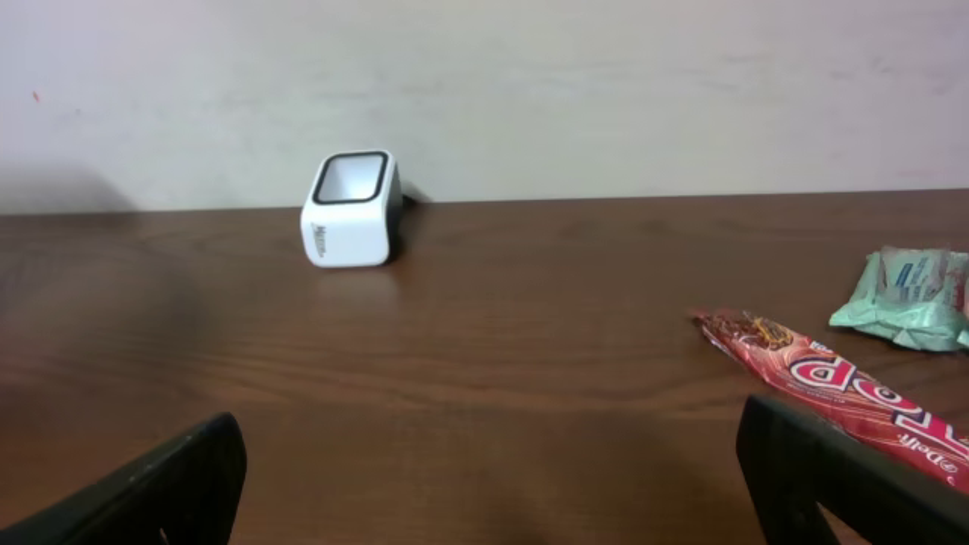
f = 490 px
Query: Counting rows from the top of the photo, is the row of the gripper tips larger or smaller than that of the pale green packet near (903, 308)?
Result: The row number is larger for the gripper tips.
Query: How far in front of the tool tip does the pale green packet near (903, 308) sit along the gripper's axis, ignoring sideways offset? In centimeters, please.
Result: Close to 22.2 centimeters.
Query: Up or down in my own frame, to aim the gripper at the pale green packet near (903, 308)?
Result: The gripper should go down.
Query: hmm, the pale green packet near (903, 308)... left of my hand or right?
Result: Right, that's it.
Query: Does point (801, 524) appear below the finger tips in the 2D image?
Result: Yes.
